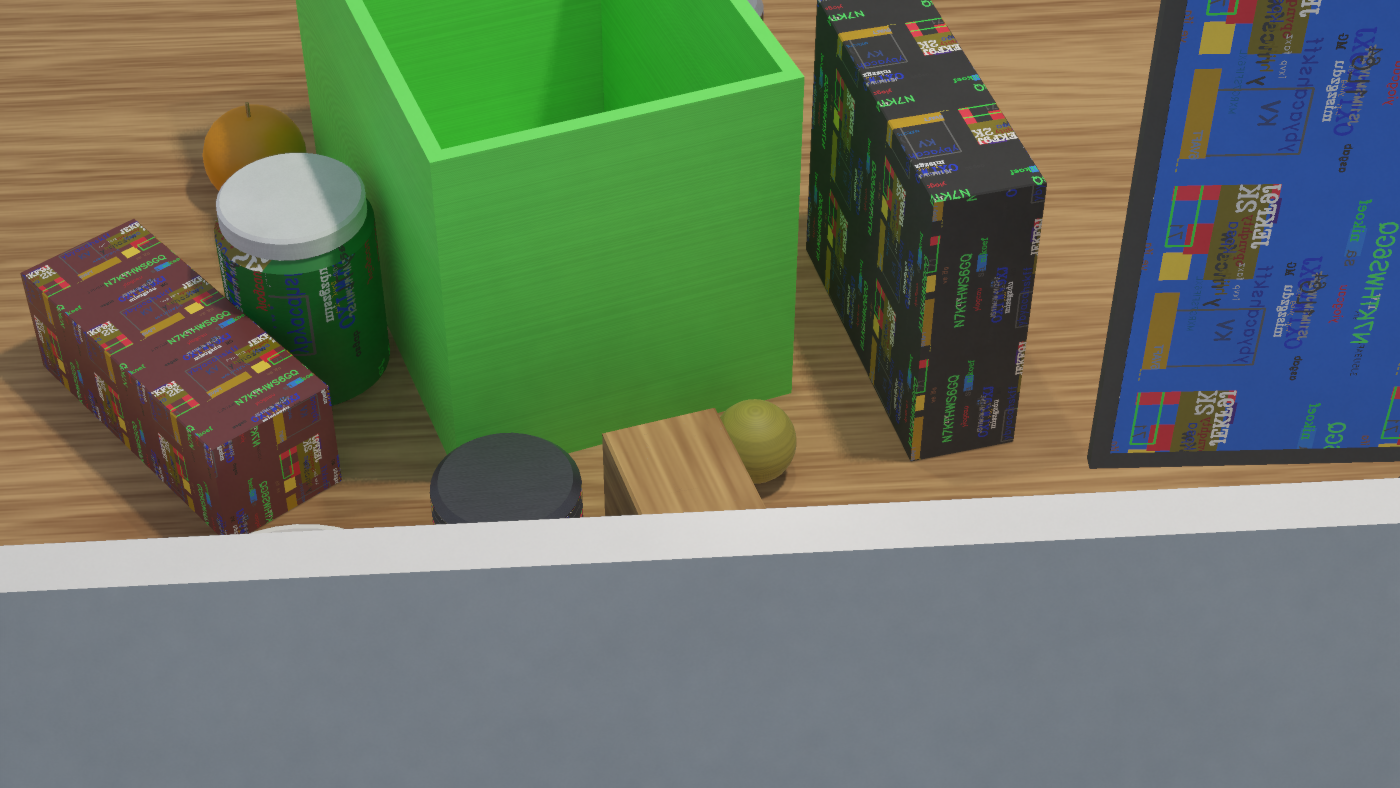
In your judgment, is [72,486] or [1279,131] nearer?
[1279,131]

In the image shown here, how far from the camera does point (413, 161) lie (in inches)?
46.21

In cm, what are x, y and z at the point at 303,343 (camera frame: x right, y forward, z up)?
(-22.0, 128.6, 2.8)

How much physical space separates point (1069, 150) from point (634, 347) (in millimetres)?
392

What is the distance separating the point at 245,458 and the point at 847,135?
1.237 feet

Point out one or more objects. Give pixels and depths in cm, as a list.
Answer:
- box (184,378): 123.9 cm

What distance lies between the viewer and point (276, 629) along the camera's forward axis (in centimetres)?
73.1

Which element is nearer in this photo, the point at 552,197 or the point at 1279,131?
the point at 1279,131

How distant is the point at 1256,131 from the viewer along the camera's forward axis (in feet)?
3.333

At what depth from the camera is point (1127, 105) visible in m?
1.549

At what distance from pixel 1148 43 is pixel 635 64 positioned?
389mm

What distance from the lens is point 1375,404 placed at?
3.708 feet

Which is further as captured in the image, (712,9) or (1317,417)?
(712,9)

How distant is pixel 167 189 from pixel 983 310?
0.554 meters

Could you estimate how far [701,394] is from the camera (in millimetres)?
1311

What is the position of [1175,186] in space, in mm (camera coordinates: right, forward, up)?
(212, 1035, 93)

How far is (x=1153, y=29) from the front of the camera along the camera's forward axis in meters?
1.616

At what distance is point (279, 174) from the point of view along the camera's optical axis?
128.4 cm
